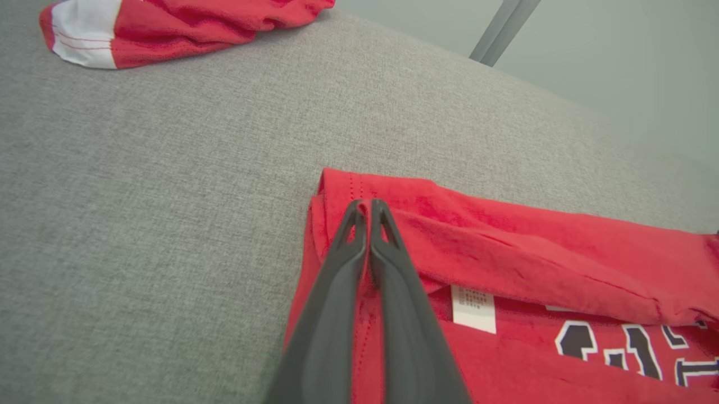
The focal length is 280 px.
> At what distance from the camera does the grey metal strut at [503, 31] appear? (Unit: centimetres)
56.8
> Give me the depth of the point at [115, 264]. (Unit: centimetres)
10.9
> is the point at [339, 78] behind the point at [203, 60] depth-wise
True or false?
True
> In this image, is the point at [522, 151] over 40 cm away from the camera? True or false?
False
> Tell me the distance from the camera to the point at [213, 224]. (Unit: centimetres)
12.8
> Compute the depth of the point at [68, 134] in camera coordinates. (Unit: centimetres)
13.1
